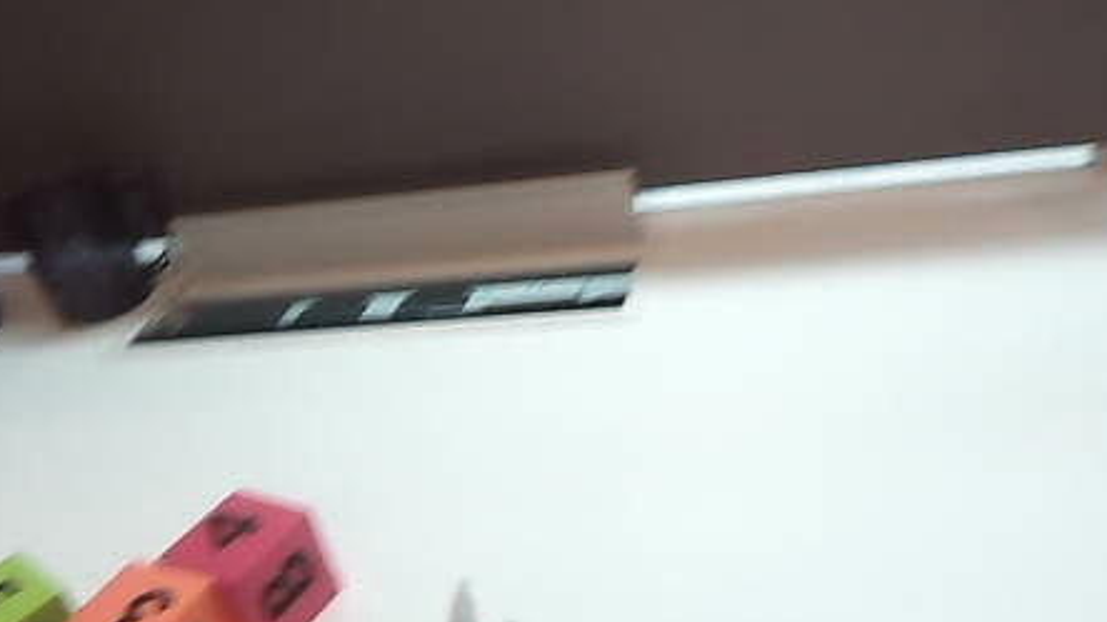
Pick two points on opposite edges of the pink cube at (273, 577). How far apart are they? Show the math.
Physical size ≈ 7.1 cm
Edge pixels: (210, 510), (313, 618)
Size in the image = sqrt((313 - 210)^2 + (618 - 510)^2) = 149 px
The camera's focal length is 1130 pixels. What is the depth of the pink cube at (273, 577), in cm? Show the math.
Depth = focal length * physical size / size in the image = 1130 * 7.1 / 149 = 53.8 cm
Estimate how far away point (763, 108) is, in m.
0.794
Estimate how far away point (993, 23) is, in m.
0.740
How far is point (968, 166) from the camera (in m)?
0.828
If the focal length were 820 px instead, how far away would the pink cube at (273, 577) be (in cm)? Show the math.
Depth = focal length * physical size / size in the image = 820 * 7.1 / 149 = 39.1 cm
